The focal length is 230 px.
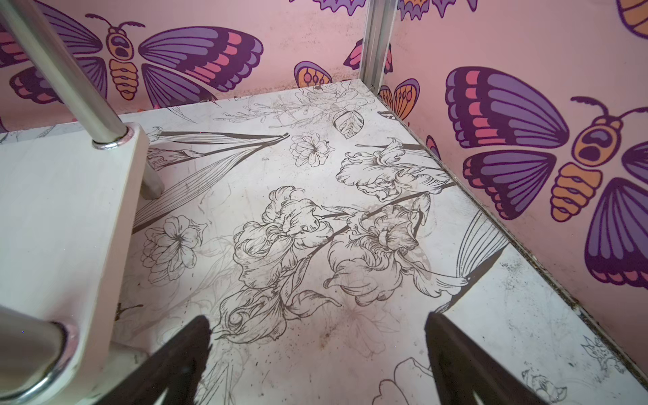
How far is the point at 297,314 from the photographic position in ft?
0.564

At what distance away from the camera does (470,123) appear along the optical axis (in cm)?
28.1

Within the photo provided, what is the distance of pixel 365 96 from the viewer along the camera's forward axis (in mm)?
373

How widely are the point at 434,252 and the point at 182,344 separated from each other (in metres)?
0.198

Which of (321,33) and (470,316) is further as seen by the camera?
(321,33)

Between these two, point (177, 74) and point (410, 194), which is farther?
point (177, 74)

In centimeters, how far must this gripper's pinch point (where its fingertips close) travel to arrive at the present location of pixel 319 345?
7.9

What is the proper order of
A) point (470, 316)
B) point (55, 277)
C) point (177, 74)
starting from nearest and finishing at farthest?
point (55, 277) → point (470, 316) → point (177, 74)

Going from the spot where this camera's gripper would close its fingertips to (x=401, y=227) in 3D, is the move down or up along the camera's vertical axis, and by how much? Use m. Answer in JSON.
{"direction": "up", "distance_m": 0.025}

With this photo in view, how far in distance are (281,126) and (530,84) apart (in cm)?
27.3

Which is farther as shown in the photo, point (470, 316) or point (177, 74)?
point (177, 74)

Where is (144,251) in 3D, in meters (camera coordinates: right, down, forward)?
(-0.155, 0.044, 0.202)

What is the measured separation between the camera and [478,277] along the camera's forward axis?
191 millimetres

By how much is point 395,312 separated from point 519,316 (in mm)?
94

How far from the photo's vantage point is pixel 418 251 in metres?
0.206

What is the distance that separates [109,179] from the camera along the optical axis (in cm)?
16.4

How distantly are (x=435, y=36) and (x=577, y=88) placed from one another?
177mm

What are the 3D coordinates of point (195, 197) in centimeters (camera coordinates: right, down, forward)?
(-13.0, -0.1, 24.0)

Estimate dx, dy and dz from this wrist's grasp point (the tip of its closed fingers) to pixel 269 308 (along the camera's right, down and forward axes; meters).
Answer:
(-0.039, 0.028, 0.079)

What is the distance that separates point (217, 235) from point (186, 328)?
135mm

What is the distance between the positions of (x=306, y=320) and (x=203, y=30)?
1.283 feet

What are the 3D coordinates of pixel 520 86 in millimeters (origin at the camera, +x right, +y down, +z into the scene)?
(197, -102, 221)

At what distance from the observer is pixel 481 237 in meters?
0.214

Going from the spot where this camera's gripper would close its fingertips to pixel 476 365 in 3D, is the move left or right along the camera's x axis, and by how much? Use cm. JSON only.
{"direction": "right", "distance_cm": 4.6}

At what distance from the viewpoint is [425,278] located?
0.190m

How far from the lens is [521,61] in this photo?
21.6 cm

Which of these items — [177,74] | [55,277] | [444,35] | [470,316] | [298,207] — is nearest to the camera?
[55,277]
